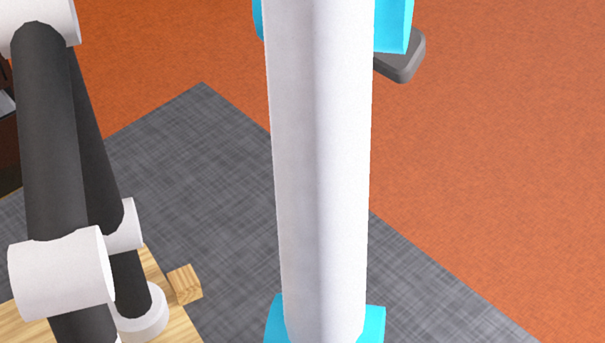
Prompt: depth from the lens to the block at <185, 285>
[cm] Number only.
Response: 108.7

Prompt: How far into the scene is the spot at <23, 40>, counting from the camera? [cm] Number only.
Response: 68.8

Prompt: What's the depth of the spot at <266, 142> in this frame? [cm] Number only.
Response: 130.2

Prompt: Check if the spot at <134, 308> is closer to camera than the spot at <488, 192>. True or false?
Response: True

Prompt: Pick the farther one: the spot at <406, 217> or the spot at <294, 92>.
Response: spot at <406, 217>

